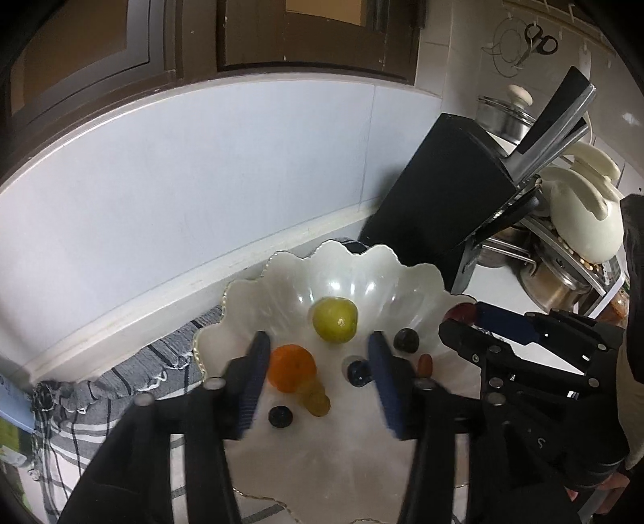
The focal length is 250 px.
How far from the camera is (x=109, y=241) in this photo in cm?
17.2

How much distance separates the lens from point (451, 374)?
221 mm

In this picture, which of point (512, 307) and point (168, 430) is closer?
point (168, 430)

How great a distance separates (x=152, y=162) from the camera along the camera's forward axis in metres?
0.162

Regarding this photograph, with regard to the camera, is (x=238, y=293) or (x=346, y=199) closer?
(x=238, y=293)

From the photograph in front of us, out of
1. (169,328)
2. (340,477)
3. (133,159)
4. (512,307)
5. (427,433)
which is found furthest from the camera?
(512,307)

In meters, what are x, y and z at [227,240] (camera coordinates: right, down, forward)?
(-0.106, -0.039, 0.271)

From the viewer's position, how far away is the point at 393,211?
0.299 metres

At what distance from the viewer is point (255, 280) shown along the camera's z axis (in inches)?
9.97

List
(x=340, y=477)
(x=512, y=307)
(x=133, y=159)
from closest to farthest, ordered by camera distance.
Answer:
(x=133, y=159), (x=340, y=477), (x=512, y=307)

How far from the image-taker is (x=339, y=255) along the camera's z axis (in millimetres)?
287

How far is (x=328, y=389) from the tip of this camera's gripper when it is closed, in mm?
126

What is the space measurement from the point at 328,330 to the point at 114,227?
23.5cm

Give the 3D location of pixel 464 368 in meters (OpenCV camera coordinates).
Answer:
(0.152, 0.098, 0.213)

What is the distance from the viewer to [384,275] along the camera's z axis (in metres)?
0.286

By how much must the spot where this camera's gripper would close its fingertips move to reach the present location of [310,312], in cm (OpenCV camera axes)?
(-1.0, 0.9, 14.8)

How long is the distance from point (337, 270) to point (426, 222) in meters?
0.118

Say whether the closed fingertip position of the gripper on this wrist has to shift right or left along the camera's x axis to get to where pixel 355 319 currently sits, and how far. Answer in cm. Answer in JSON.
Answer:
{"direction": "right", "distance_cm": 3.8}

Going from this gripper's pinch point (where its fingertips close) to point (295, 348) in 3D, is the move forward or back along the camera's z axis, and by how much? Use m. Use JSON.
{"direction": "forward", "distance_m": 0.090}

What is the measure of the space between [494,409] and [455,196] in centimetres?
21.6

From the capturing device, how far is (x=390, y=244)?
1.068 ft

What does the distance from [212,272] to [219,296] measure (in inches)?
1.26

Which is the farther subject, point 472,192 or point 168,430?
point 472,192

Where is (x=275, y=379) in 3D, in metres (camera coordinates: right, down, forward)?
(-0.039, 0.094, 0.205)

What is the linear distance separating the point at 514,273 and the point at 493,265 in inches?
2.41

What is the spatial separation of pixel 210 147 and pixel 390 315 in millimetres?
263

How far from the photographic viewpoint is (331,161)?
0.289 meters
